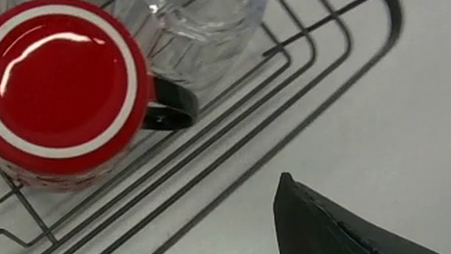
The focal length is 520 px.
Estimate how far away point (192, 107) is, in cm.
28.1
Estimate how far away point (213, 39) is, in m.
0.24
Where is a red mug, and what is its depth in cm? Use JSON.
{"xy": [62, 88], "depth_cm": 22.9}
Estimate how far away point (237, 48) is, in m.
0.27
